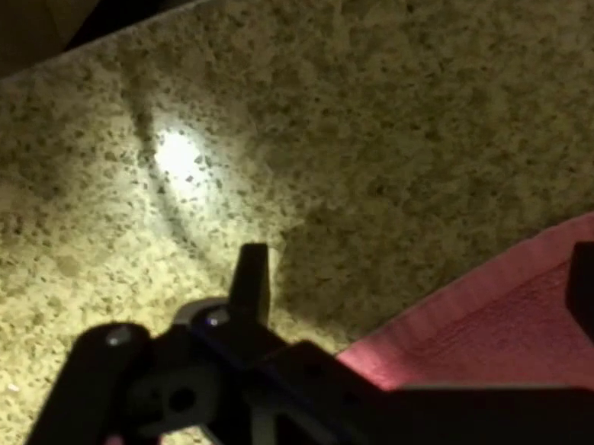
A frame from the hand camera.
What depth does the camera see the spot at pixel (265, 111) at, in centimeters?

20.1 cm or so.

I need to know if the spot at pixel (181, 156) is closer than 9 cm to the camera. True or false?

False

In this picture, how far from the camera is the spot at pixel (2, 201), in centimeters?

Close to 21.2 cm.

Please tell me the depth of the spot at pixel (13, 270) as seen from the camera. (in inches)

Close to 8.5 in.

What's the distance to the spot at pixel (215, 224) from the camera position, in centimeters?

It's about 20.8 cm away.

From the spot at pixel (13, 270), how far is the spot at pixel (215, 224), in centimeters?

Roughly 7.9 cm in a straight line.

